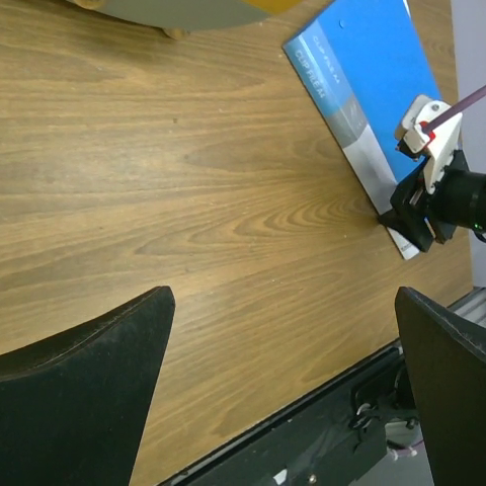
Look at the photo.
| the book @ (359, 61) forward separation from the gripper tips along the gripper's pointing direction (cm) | 38.3 |
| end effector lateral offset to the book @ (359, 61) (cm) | right by 7.6 |
